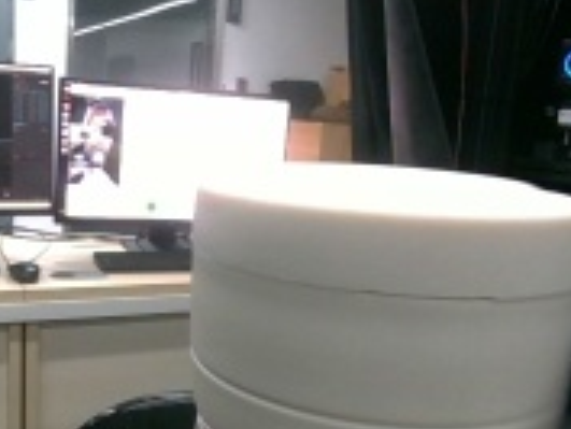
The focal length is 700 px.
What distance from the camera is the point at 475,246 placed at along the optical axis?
0.08 metres

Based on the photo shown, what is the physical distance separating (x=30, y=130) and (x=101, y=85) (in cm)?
20.1

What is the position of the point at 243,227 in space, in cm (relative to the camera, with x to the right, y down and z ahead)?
(-0.5, 0.2, 8.8)

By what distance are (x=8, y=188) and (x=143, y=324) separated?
492mm

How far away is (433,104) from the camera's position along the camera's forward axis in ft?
4.67

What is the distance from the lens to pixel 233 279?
9.0 cm

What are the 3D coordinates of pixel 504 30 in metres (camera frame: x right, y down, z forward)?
(0.407, -0.344, 1.399)

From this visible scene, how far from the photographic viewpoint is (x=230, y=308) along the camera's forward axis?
0.297ft

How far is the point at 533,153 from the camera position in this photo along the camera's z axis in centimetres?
142.5

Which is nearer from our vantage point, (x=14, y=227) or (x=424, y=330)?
(x=424, y=330)

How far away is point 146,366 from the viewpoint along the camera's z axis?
1.42 m

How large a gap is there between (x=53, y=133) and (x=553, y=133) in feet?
3.53

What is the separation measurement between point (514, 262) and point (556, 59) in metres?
1.44

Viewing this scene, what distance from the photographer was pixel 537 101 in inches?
56.24

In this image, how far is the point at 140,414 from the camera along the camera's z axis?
0.82 meters

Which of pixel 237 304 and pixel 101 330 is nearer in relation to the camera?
pixel 237 304

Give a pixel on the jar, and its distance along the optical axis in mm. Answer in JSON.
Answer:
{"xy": [391, 337], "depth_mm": 83}

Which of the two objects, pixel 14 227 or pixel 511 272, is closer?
pixel 511 272
